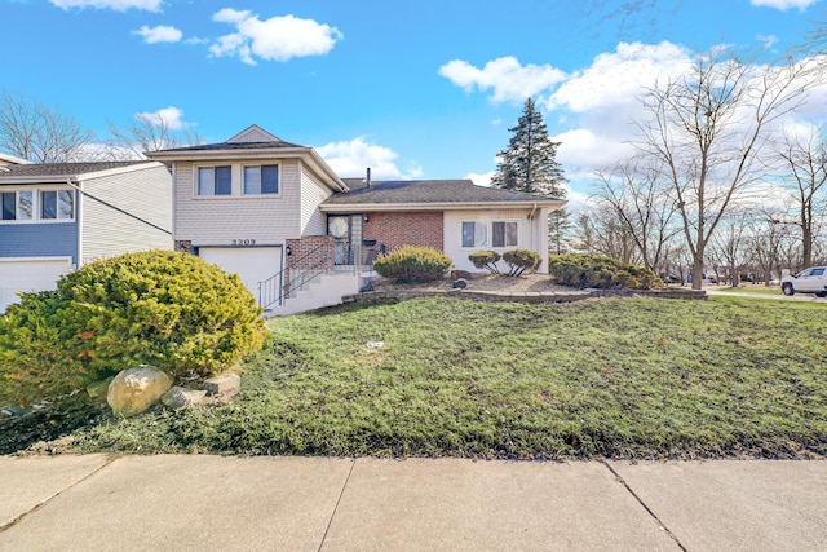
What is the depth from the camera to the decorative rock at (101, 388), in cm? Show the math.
Opposite edges: (86, 389), (113, 379)
Actual span across the line of sight ≈ 33.4 cm
Span in the image = √((113 − 86)² + (389 − 379)²) = 29 px
Focal length ≈ 360 px
Depth = focal length × actual span / span in the image = 360 × 33.4 / 29 = 414.6 cm
